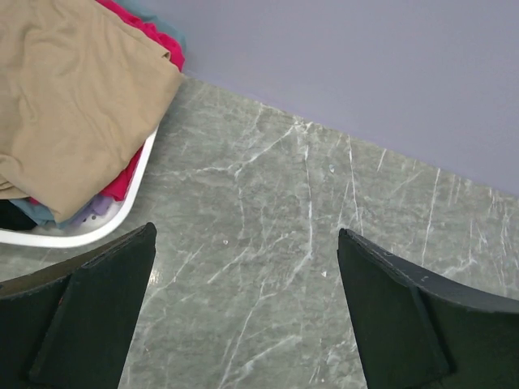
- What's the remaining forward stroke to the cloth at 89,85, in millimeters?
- Approx. 261 millimeters.
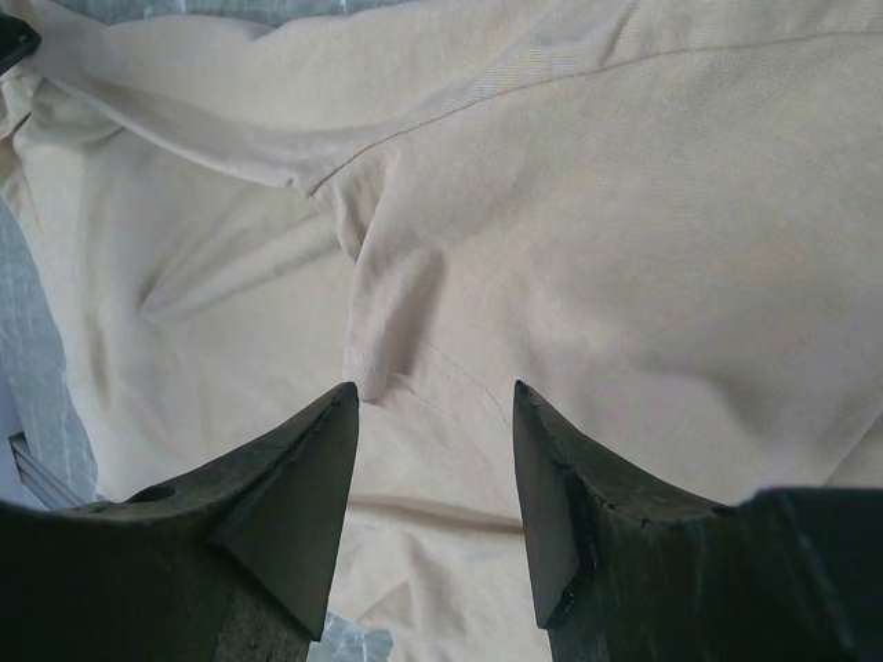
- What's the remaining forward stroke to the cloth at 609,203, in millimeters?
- Approx. 59 millimeters.
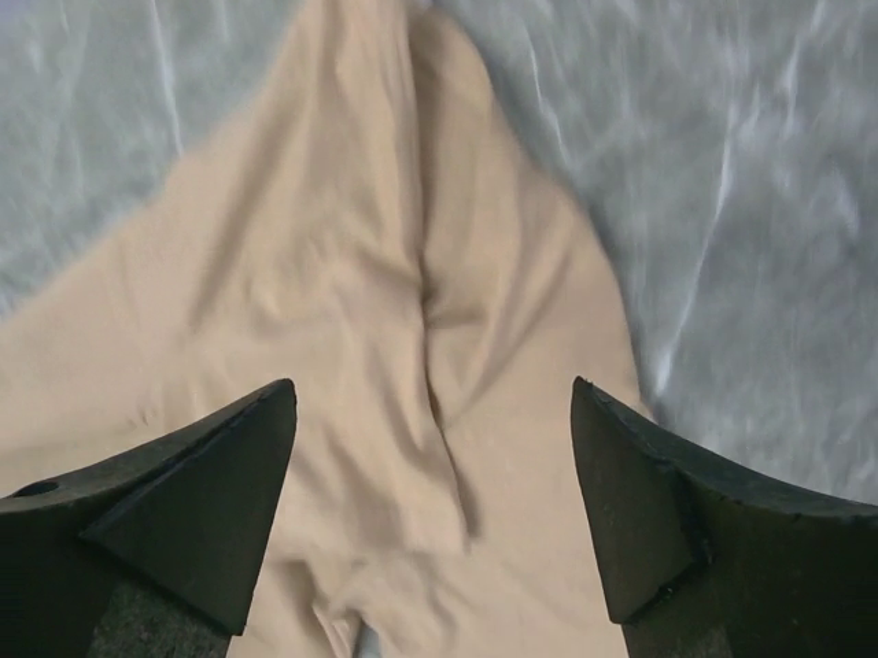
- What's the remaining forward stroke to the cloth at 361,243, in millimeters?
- Approx. 143 millimeters.
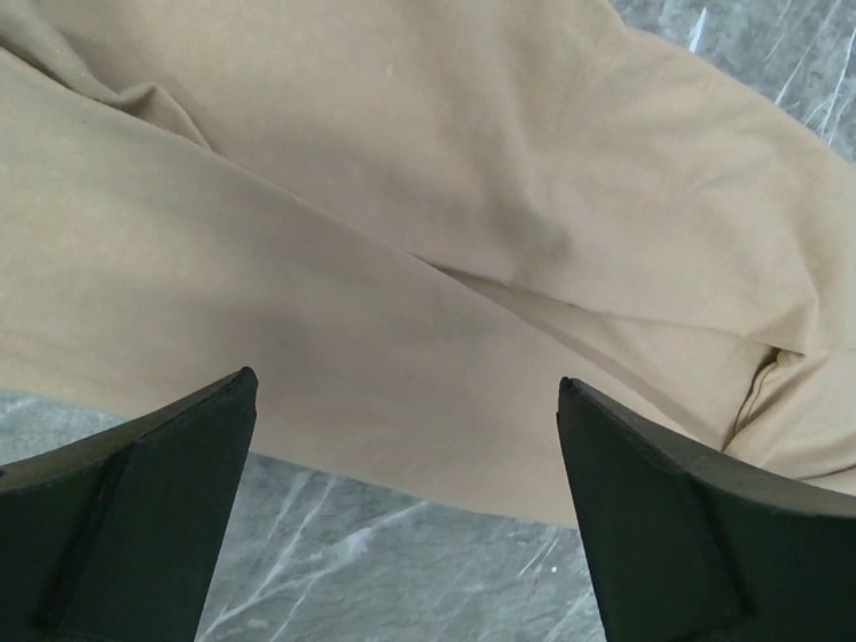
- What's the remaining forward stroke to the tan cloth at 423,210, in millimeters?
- Approx. 85 millimeters.
